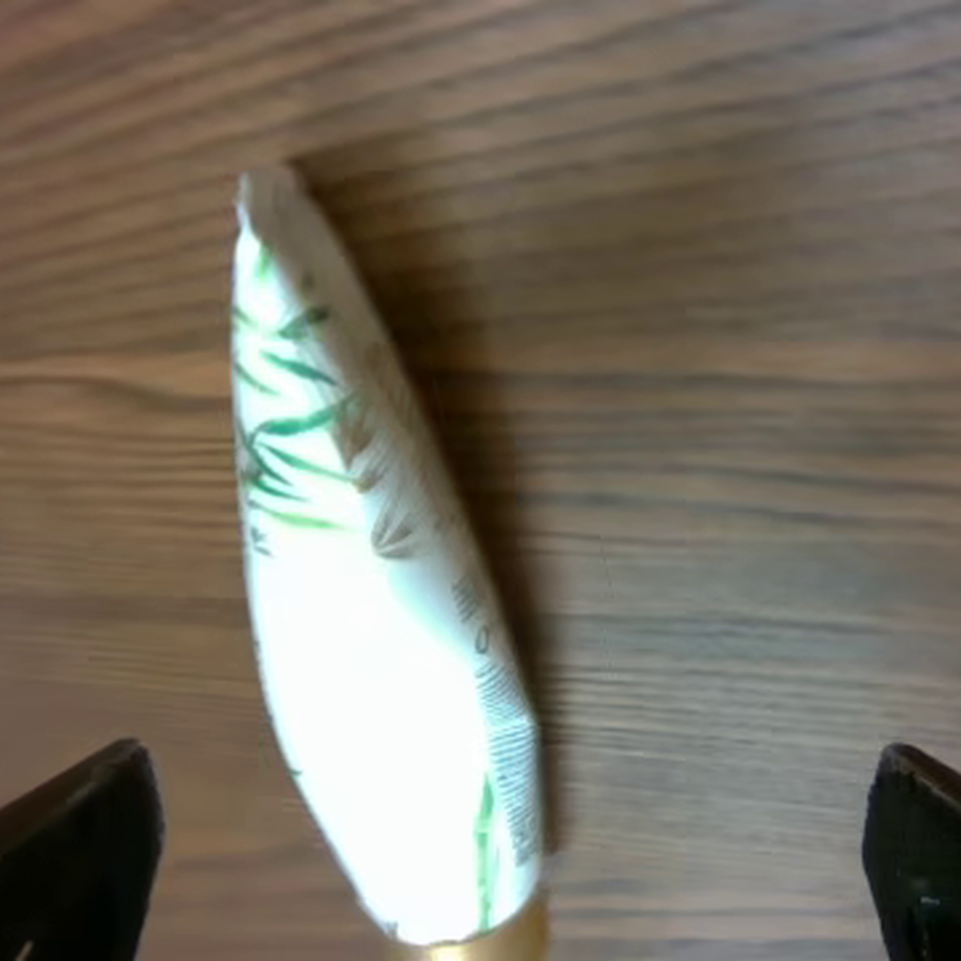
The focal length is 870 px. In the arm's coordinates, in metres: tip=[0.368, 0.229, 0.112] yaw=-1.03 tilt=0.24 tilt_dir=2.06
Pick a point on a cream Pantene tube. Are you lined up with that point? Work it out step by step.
Cream Pantene tube: pixel (404, 724)
Where the gripper would land: (632, 424)
Gap right in the image ≈ -0.038 m
Gap up in the image ≈ -0.052 m
Image right, in the arm's axes = (cos(yaw), sin(yaw)) = (cos(-1.03), sin(-1.03)) = (0.515, -0.857)
Image up, in the arm's axes = (-sin(yaw), cos(yaw)) = (0.857, 0.515)
Move = gap right × image right + gap up × image up = -0.038 × (0.515, -0.857) + (-0.052) × (0.857, 0.515) = (-0.064, 0.006) m
Target = tip + move = (0.368, 0.229) + (-0.064, 0.006) = (0.304, 0.235) m
Distance to move = √((-0.064)² + 0.006²) = 0.064 m
Lined up (within 0.02 m)? 0.064 ≥ 0.02, so no
